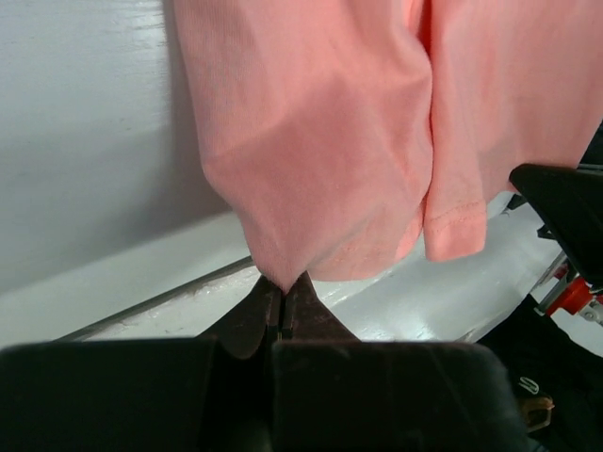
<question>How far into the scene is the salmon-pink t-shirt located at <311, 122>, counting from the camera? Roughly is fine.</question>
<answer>I'd say 14 centimeters.</answer>
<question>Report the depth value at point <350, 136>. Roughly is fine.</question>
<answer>Estimated at 14 centimeters.</answer>
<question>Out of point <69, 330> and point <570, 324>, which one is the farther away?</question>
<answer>Point <570, 324>, it's more distant.</answer>
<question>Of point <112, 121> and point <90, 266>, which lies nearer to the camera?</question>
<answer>point <112, 121></answer>
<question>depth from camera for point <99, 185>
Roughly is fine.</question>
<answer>Somewhere near 12 centimeters.</answer>
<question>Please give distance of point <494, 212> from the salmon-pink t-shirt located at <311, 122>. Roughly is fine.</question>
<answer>Roughly 30 centimeters in a straight line.</answer>
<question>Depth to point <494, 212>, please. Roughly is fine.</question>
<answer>Depth: 36 centimeters.</answer>
